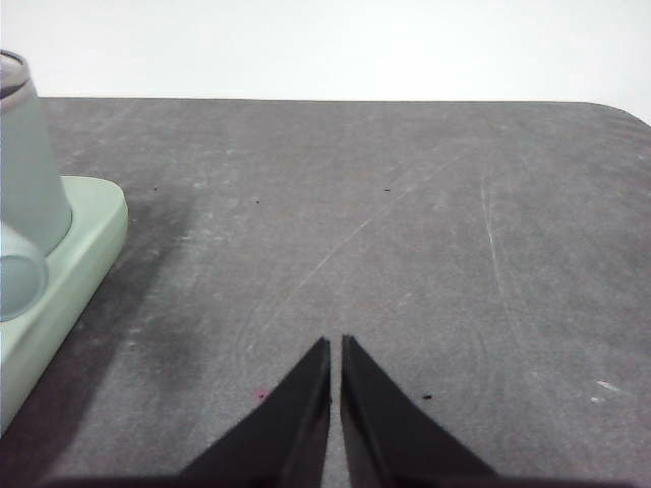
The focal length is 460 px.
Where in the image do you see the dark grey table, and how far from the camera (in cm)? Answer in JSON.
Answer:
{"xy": [407, 223], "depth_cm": 39.8}

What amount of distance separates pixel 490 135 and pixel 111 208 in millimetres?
450

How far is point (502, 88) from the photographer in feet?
2.209

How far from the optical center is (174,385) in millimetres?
251

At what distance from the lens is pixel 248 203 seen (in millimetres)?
421

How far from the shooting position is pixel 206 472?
0.067 meters

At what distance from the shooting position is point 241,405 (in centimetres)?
24.2

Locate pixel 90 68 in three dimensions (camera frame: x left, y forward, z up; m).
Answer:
(0.350, 0.661, 0.250)

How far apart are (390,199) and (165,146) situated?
273 millimetres

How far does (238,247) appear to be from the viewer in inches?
14.27

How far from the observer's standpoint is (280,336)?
0.284 m

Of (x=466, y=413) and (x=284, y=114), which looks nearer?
(x=466, y=413)

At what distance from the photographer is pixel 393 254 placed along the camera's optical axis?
1.176 feet

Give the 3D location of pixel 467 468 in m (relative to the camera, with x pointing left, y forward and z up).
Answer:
(-0.020, 0.067, -0.033)

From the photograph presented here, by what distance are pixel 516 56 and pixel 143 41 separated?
0.522 meters

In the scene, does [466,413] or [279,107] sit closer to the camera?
[466,413]

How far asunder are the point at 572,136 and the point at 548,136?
0.030m

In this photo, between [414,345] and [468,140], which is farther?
[468,140]
